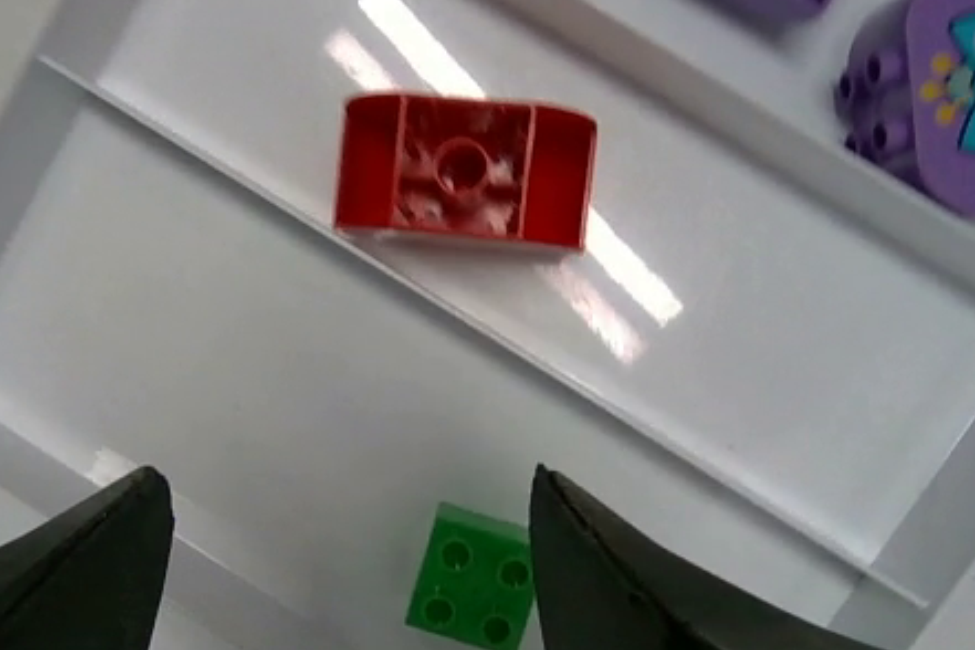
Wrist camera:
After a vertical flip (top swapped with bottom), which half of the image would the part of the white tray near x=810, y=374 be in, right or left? right
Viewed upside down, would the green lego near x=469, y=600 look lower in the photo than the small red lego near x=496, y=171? no
